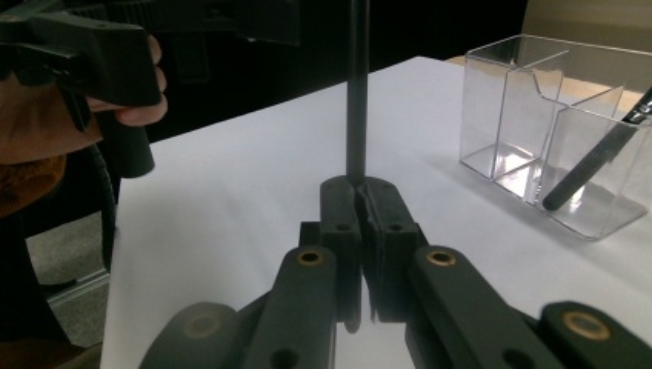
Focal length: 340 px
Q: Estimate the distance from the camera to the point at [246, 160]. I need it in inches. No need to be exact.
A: 15
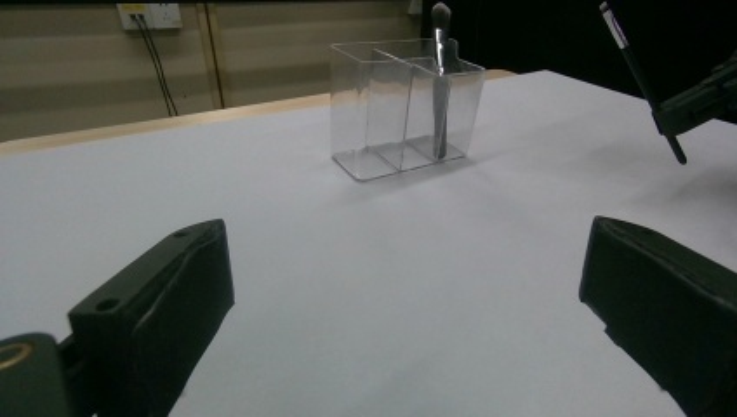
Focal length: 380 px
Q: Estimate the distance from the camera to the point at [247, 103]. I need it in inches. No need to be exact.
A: 60
